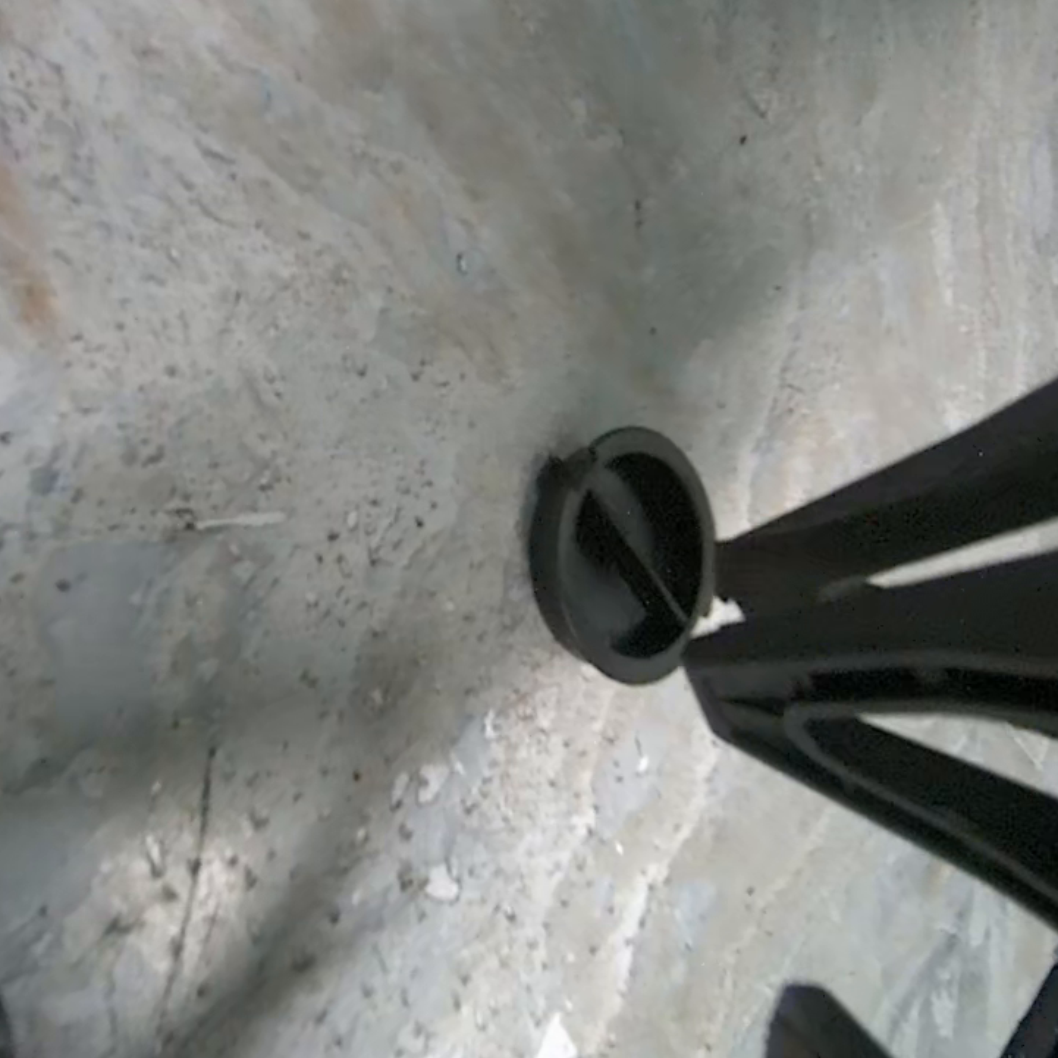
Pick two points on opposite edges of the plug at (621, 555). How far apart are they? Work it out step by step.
Real size ~ 3.5 cm
Edges: (603, 435), (641, 683)
Size in the image = sqrt((641 - 603)**2 + (683 - 435)**2) = 251 px
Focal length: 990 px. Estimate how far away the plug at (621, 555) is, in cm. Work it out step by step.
Depth = focal length * real size / size in the image = 990 * 3.5 / 251 = 13.8 cm
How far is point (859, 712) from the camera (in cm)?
11.1
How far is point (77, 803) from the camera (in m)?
0.108
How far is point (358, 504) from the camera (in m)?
0.131
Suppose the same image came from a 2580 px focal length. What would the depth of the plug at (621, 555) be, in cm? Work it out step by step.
Depth = focal length * real size / size in the image = 2580 * 3.5 / 251 = 36.0 cm
